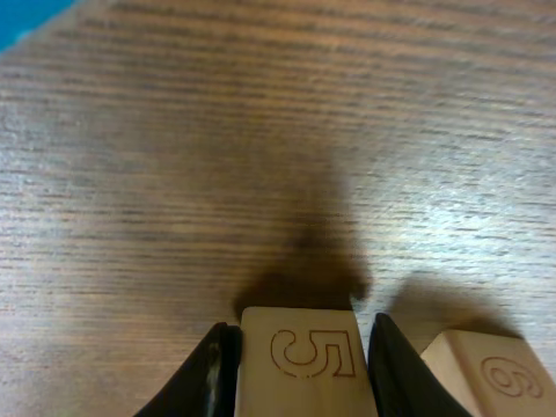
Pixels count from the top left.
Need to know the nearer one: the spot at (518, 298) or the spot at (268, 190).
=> spot at (268, 190)
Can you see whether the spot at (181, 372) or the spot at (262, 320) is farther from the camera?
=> spot at (262, 320)
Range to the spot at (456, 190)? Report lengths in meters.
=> 0.080
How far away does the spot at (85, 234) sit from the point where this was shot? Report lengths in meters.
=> 0.084
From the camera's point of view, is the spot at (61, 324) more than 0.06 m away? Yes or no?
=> Yes.
